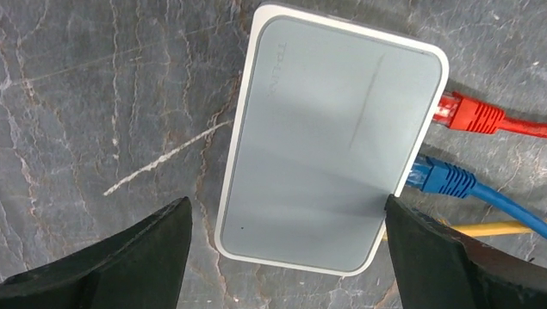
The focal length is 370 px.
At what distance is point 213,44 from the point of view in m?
0.144

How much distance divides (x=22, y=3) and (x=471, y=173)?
0.194 m

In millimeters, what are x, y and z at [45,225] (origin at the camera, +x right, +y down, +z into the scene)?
(-107, 34, 181)

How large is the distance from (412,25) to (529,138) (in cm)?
7.6

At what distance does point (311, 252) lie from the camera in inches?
6.20

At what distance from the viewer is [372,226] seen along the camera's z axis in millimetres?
150

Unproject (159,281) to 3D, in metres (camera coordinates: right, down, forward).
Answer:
(-0.034, 0.038, 0.113)

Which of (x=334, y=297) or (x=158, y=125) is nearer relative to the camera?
(x=158, y=125)

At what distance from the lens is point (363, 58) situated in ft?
0.403

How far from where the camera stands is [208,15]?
13.9 cm

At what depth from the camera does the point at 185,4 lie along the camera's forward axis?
138 mm

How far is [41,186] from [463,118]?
7.16 inches

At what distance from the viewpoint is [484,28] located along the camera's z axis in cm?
13.9

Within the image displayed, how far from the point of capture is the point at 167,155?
0.539ft

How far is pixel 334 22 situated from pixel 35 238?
6.71 inches

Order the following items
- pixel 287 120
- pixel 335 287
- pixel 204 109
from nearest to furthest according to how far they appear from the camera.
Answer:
pixel 287 120 → pixel 204 109 → pixel 335 287

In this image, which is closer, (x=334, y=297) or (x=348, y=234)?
(x=348, y=234)

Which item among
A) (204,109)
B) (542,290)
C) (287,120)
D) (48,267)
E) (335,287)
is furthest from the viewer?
(335,287)

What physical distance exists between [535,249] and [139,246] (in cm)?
19.4

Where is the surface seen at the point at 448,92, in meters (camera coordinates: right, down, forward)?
(0.070, -0.025, 0.145)

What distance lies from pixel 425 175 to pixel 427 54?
0.052 meters

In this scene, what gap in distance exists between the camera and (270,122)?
0.436ft

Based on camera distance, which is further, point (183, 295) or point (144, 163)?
point (183, 295)
